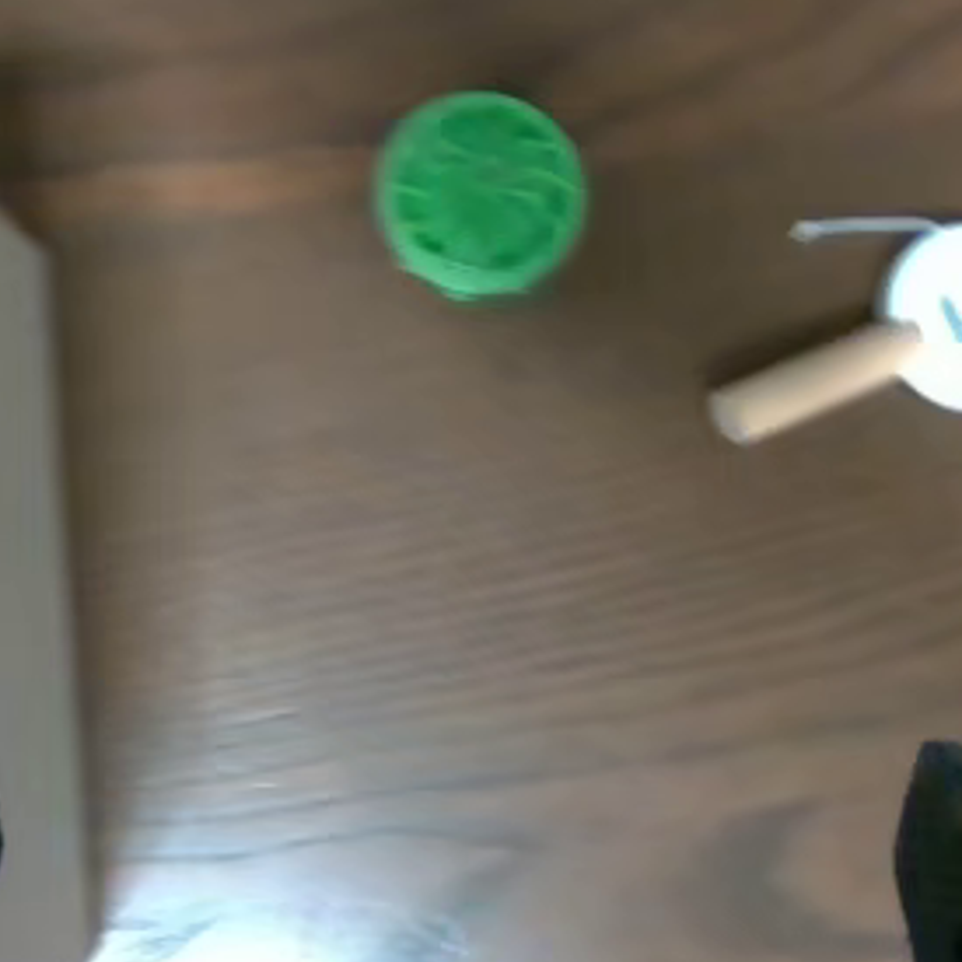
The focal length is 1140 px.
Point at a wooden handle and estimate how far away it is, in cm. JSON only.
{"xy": [841, 372], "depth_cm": 30.0}
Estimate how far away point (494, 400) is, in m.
0.308
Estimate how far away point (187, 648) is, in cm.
29.7
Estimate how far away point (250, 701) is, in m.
0.296
